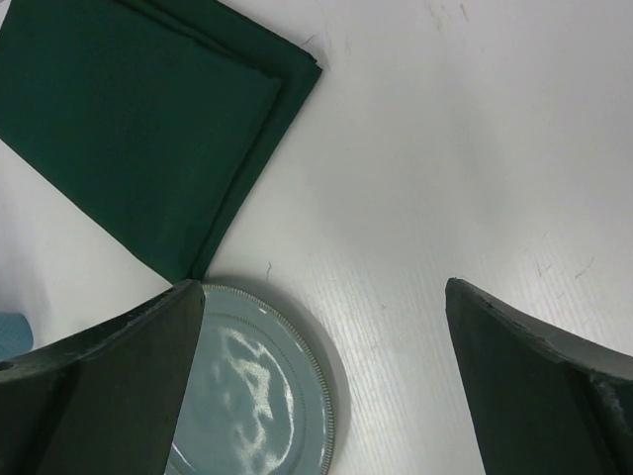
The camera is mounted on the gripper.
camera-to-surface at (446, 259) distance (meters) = 0.320
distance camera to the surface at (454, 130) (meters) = 0.317
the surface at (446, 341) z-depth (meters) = 0.321
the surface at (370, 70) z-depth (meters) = 0.340
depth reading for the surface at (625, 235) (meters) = 0.276
